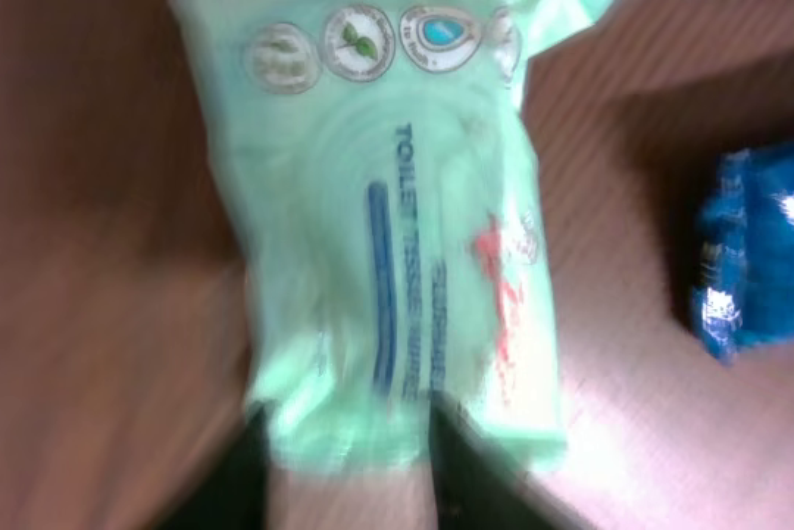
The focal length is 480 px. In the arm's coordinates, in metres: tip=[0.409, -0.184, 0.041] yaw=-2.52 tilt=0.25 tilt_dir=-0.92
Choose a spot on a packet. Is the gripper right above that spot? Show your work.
Packet: pixel (360, 94)
Where the gripper would land: (335, 420)
Gap right in the picture ≈ 0.005 m
Gap up in the picture ≈ 0.068 m
Picture right, in the arm's axes = (cos(yaw), sin(yaw)) = (cos(-2.52), sin(-2.52)) = (-0.813, -0.582)
Picture up, in the arm's axes = (-sin(yaw), cos(yaw)) = (0.582, -0.813)
Move = gap right * picture right + gap up * picture up = 0.005 * (-0.813, -0.582) + 0.068 * (0.582, -0.813) = (0.036, -0.058) m
New position = tip + move = (0.409, -0.184) + (0.036, -0.058) = (0.445, -0.242) m
Length of the move = sqrt(0.036^2 + (-0.058)^2) = 0.068 m
Lined up (within 0.02 m)? 0.068 >= 0.02, so no
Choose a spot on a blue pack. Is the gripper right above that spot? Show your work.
Blue pack: pixel (753, 295)
Where the gripper would land: (335, 420)
Gap right in the picture ≈ 0.105 m
Gap up in the picture ≈ 0.023 m
Picture right, in the arm's axes = (cos(yaw), sin(yaw)) = (cos(-2.52), sin(-2.52)) = (-0.813, -0.582)
Picture up, in the arm's axes = (-sin(yaw), cos(yaw)) = (0.582, -0.813)
Move = gap right * picture right + gap up * picture up = 0.105 * (-0.813, -0.582) + 0.023 * (0.582, -0.813) = (-0.072, -0.080) m
New position = tip + move = (0.409, -0.184) + (-0.072, -0.080) = (0.337, -0.264) m
Length of the move = sqrt((-0.072)^2 + (-0.080)^2) = 0.108 m
Lined up (within 0.02 m)? 0.108 >= 0.02, so no
